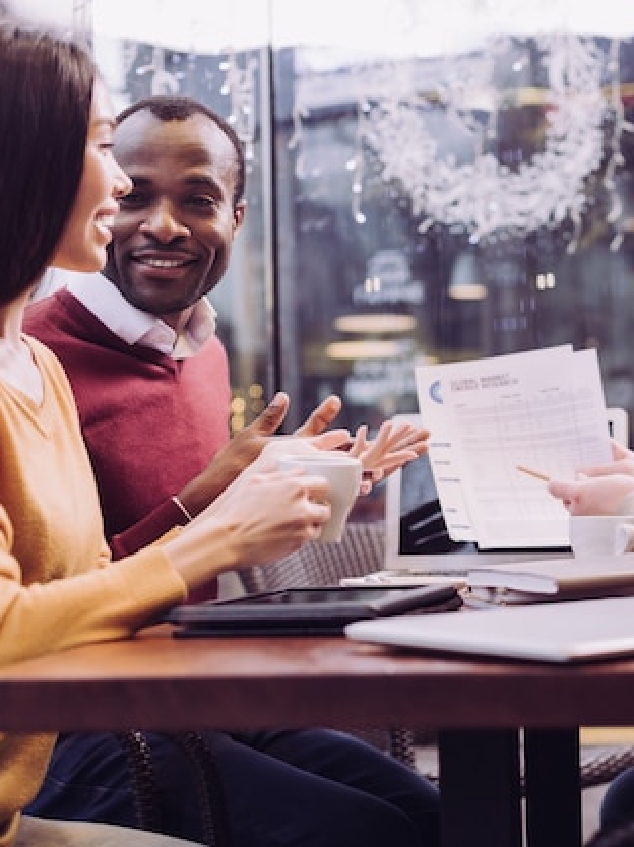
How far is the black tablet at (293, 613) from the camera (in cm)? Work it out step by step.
Endpoints: (166, 615), (451, 609)
True span ≈ 26.2 cm
Span in pixels = √((451 − 166)² + (615 − 609)²) = 285 px
Focal length ≈ 1350 px
Depth = focal length × true span ÷ span in pixels = 1350 × 26.2 ÷ 285 = 124.1 cm
